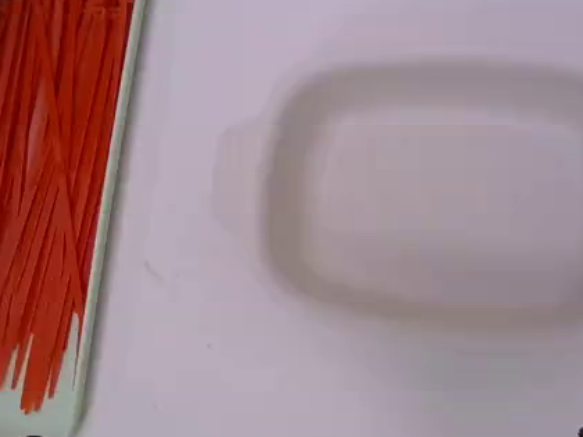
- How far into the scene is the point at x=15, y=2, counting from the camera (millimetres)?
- roughly 388 mm
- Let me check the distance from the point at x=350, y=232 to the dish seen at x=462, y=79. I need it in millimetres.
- roughly 101 mm
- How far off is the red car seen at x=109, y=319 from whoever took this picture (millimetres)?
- red car not visible
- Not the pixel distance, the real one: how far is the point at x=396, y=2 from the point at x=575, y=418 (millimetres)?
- roughly 252 mm
